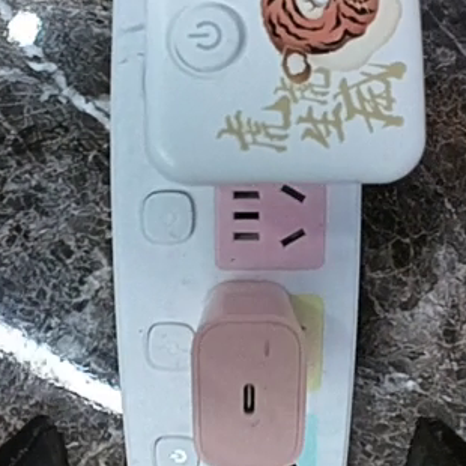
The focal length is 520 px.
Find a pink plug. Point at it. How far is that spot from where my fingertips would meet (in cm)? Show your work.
Where the fingertips would meet: at (239, 449), depth ≈ 9.4 cm
Pink plug: at (248, 366), depth ≈ 11.6 cm
Forward = object depth - fingertip depth = 11.6 - 9.4 = 2.2 cm
Right of the fingertips ≈ 0.2 cm
Down from the fingertips ≈ -1.0 cm
Straight-line distance = √(forward² + right² + down²) = √(2.2² + 0.2² + (-1.0)²) = 2.4 cm
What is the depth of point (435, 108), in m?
0.185
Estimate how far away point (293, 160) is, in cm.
9.7
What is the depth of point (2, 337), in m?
0.189
